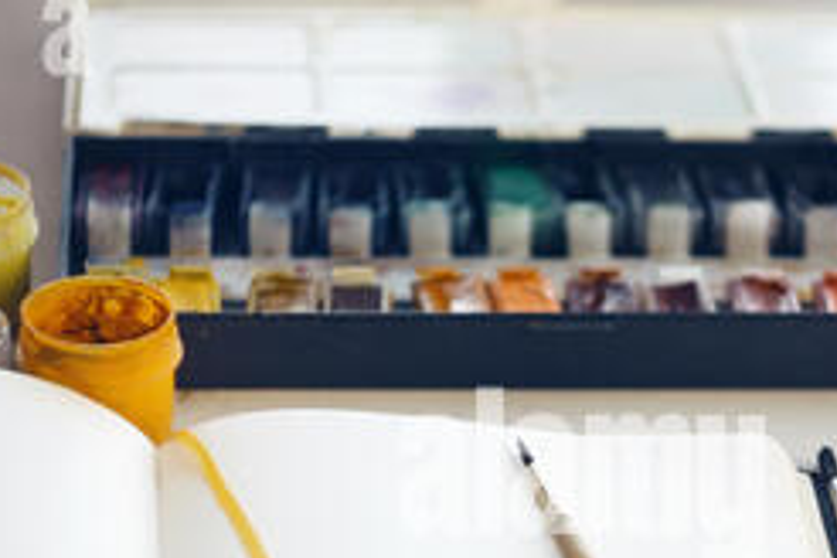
Which has more distance from the camera: the paint jar at (107, 345) or the paint pan at (740, 212)? Answer: the paint pan
Quick check: width of the paint jar at (107, 345) in cm? Answer: approx. 4.0 cm
Give your best guess for how wide the paint pan at (740, 212) is. In cm, please. Answer: approx. 1.9 cm
